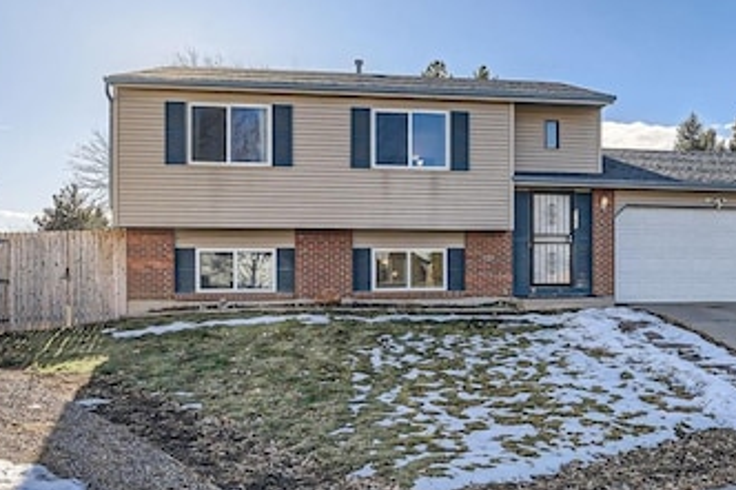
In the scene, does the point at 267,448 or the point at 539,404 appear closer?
the point at 267,448

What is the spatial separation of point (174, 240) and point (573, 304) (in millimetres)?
7963

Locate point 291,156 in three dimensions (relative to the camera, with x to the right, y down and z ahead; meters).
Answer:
(-1.40, -1.70, 15.46)

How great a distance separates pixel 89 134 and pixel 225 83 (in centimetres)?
2236

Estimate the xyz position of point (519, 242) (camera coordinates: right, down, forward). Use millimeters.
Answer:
(3207, -46, 15964)

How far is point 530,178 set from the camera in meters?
15.7

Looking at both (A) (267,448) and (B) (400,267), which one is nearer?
(A) (267,448)

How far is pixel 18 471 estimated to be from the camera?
5.64 m

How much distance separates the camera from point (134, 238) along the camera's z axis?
51.3ft

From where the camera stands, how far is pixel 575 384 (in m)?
8.88

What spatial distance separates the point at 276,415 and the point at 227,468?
1651 mm

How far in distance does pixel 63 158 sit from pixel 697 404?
32.7 meters

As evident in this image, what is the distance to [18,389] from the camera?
30.7ft

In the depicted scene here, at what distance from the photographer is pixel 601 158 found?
16.9 meters

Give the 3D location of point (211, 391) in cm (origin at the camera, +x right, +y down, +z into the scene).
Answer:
(-169, 164, 896)

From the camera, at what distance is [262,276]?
51.8 feet

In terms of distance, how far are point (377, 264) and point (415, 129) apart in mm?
2833

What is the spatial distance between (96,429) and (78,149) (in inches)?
1201

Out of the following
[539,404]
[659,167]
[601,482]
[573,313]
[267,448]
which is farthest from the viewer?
[659,167]

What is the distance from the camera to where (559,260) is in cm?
1599

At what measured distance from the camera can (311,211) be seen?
15.4 m

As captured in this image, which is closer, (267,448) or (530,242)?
(267,448)

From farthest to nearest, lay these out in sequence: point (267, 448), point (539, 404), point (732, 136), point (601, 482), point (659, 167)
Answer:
point (732, 136) > point (659, 167) > point (539, 404) > point (267, 448) > point (601, 482)
